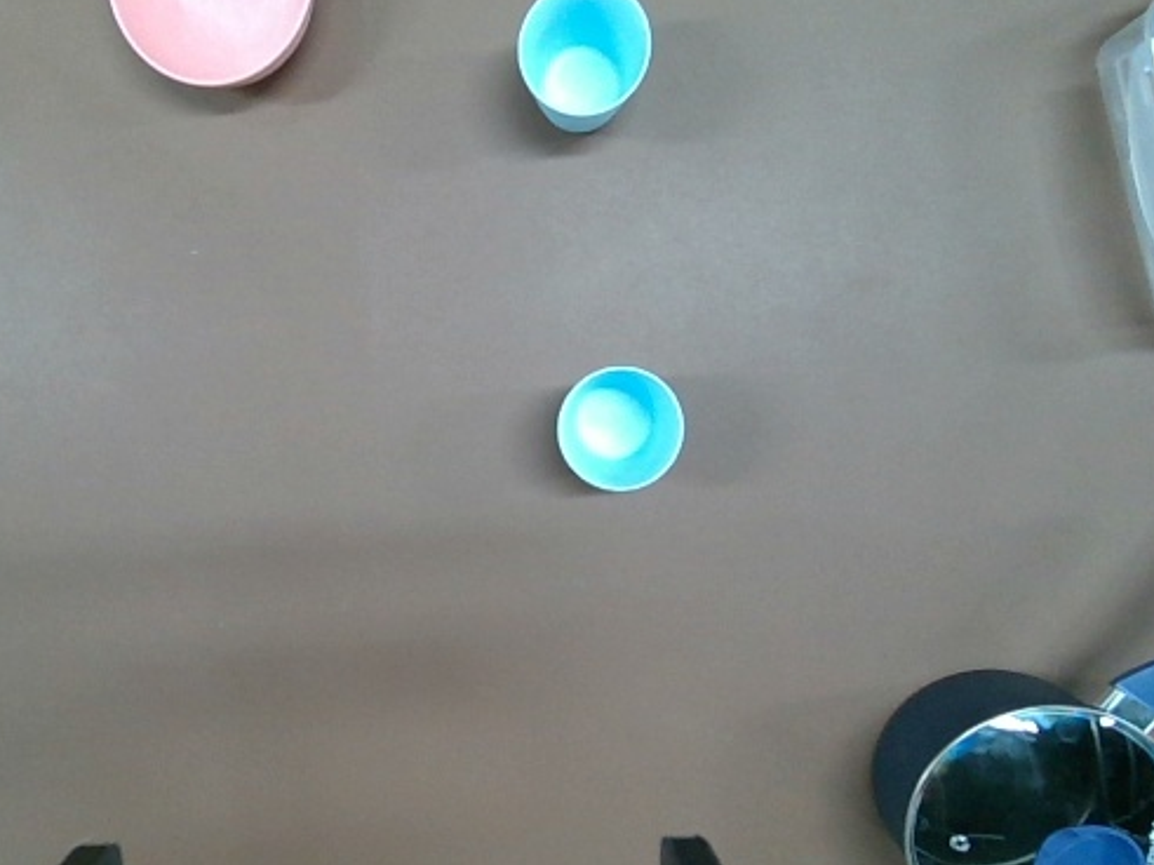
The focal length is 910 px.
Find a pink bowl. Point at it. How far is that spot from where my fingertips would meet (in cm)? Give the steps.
Where the fingertips would meet: at (397, 851), depth ≈ 16.4 cm
Pink bowl: at (208, 17), depth ≈ 61.7 cm
Forward = object depth − fingertip depth = 61.7 − 16.4 = 45.3 cm
Right of the fingertips ≈ -16.0 cm
Down from the fingertips ≈ -40.4 cm
Distance = √(forward² + right² + down²) = √(45.3² + (-16.0)² + (-40.4)²) = 62.8 cm
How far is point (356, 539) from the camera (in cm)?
67.7
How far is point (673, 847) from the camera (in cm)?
14.0
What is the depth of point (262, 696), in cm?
70.6
